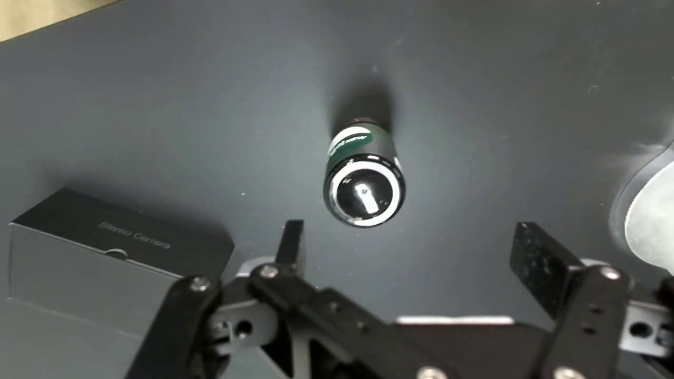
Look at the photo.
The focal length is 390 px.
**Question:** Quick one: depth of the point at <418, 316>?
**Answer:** 507 millimeters

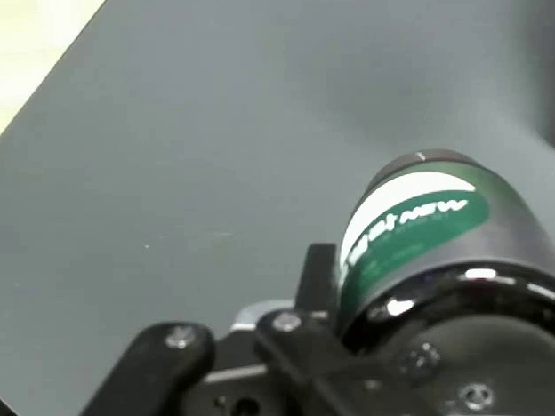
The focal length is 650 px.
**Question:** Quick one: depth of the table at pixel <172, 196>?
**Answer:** 413 millimeters

